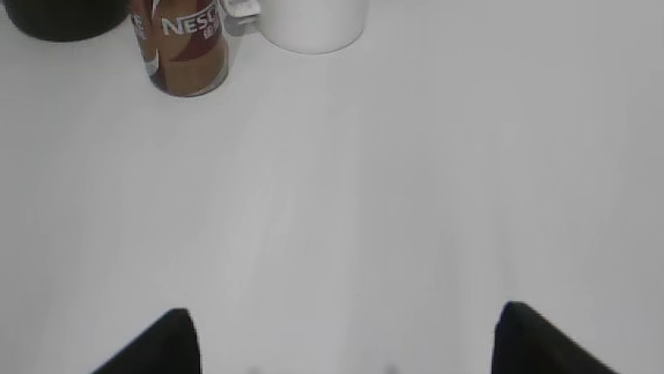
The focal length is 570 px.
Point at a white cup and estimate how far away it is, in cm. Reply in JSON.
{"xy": [311, 14], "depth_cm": 39.7}
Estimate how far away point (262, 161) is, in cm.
35.8
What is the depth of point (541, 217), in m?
0.34
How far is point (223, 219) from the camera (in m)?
0.33
